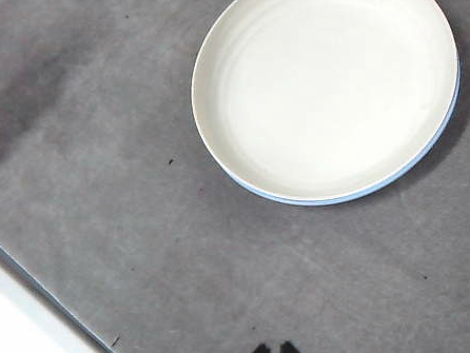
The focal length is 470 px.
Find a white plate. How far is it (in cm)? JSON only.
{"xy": [326, 89], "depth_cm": 38.9}
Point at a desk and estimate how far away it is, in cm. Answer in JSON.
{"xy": [454, 341], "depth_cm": 31.0}
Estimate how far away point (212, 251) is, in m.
0.379
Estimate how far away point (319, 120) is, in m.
0.381
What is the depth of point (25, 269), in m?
0.422
